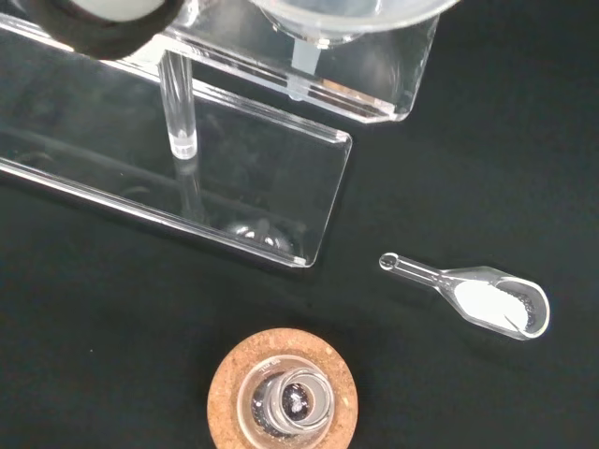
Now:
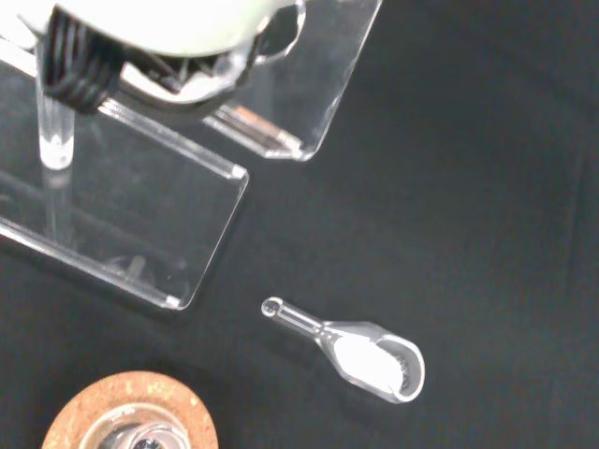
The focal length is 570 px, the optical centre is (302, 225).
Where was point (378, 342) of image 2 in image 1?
[498, 285]
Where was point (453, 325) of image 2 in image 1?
[577, 259]
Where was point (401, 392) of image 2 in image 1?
[528, 329]
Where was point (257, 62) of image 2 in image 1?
[346, 40]
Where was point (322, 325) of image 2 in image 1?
[439, 273]
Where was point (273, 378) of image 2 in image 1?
[398, 325]
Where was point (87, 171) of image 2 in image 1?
[210, 156]
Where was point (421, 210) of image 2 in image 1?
[532, 148]
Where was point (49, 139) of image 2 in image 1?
[176, 135]
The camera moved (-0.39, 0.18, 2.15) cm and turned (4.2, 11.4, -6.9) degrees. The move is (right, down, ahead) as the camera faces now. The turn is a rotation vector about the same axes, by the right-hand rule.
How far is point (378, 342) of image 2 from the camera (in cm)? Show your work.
In image 1: (498, 285)
Lens distortion: small
With the camera's turn undone = (498, 285) rotated by (-4.2, -11.4, 6.9) degrees = (369, 340)
Parallax in x = 369 - 378 = -9 px, too small to triangulate
Estimated depth ≈ 34.2 cm
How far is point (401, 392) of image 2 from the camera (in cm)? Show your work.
In image 1: (528, 329)
Lens distortion: small
With the camera's turn undone = (528, 329) rotated by (-4.2, -11.4, 6.9) degrees = (392, 385)
Parallax in x = 392 - 401 = -9 px, too small to triangulate
Estimated depth ≈ 34.1 cm
